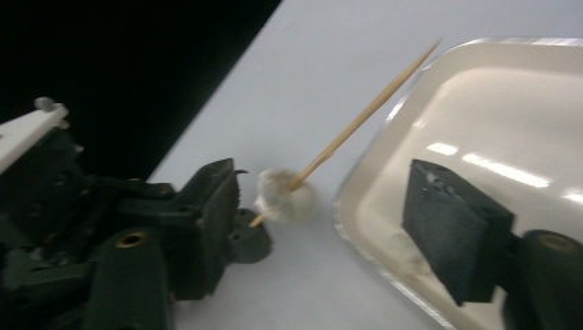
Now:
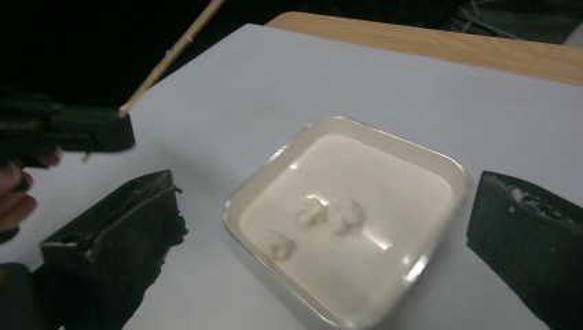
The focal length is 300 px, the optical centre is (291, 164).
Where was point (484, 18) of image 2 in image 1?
out of view
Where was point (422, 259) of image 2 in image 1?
out of view
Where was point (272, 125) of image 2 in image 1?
[372, 80]
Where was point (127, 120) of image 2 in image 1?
moved
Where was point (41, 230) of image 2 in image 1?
hidden
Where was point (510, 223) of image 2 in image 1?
on the gripper
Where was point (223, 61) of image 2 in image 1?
[295, 18]
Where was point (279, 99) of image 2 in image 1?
[373, 42]
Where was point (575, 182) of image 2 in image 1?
out of view
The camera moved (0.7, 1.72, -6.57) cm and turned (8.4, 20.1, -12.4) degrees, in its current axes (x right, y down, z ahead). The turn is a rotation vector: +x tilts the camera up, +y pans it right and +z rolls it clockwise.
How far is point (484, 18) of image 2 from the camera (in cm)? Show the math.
Match in image 1: out of view, so can't triangulate
Depth by eye ≈ 146.1 cm
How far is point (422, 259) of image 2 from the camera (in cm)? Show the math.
Match in image 1: out of view, so can't triangulate
Depth by eye ≈ 18.1 cm
